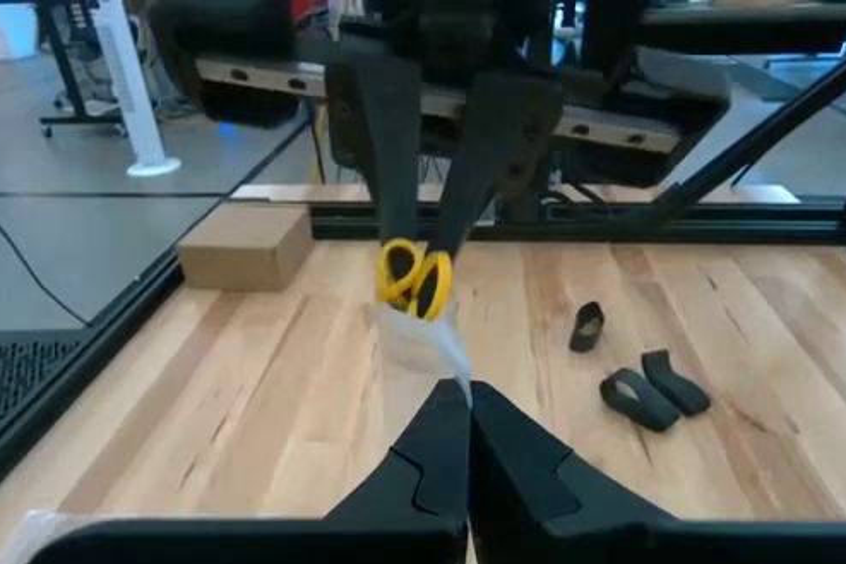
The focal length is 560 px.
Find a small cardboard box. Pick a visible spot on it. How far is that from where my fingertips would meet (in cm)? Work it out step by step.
Where the fingertips would meet: at (467, 410), depth ~ 11.0 cm
Small cardboard box: at (245, 249), depth ~ 54.0 cm
Forward = object depth - fingertip depth = 54.0 - 11.0 = 43.0 cm
Right of the fingertips ~ -17.6 cm
Down from the fingertips ~ -8.2 cm
Total distance = sqrt(forward**2 + right**2 + down**2) = sqrt(43.0**2 + (-17.6)**2 + (-8.2)**2) = 47.2 cm
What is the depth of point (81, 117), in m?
3.704
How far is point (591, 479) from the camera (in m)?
0.067
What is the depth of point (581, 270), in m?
0.576
